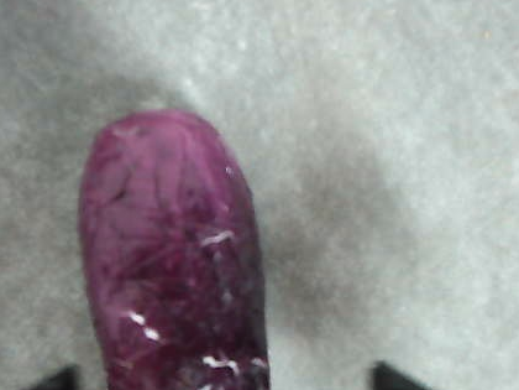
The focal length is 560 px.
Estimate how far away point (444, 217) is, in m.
0.155
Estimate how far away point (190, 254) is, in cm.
11.1
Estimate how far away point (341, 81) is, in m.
0.151
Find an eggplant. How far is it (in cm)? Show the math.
Pixel: (179, 380)
Endpoints: (102, 349), (264, 330)
Apparent size = √((264 − 102)² + (349 − 330)²) = 163 px
Real size ≈ 3.5 cm
Depth = focal length × real size / apparent size = 560 × 3.5 / 163 = 12.0 cm
